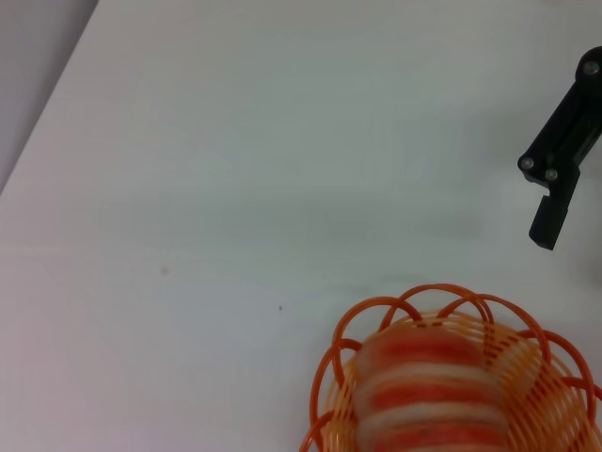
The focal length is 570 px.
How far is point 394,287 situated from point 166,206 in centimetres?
16.0

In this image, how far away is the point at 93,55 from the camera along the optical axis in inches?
19.05

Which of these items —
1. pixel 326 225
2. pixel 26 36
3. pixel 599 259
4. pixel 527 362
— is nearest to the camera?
pixel 527 362

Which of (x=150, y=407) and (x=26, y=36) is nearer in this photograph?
(x=150, y=407)

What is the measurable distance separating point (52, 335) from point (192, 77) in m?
0.215

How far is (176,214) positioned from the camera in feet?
1.213

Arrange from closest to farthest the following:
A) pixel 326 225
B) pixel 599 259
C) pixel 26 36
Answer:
pixel 599 259 < pixel 326 225 < pixel 26 36

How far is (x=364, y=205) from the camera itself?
1.122ft

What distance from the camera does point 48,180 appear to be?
1.352 feet

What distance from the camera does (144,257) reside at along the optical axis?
0.356m

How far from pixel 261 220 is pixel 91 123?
0.568ft

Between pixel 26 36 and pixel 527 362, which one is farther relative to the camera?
pixel 26 36

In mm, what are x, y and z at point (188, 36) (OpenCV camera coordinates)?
(-87, -157, 471)

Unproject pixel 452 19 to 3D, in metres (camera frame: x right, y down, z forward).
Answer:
(0.113, -0.150, 0.414)

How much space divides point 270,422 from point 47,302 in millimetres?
163

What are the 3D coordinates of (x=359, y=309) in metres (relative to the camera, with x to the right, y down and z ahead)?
(0.035, 0.043, 0.305)

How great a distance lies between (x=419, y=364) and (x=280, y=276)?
11.6 centimetres

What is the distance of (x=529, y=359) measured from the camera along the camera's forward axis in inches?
9.90

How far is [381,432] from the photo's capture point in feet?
0.725

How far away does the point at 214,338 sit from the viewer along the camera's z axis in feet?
1.033

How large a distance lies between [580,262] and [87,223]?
0.973 ft

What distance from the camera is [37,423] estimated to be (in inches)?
12.20
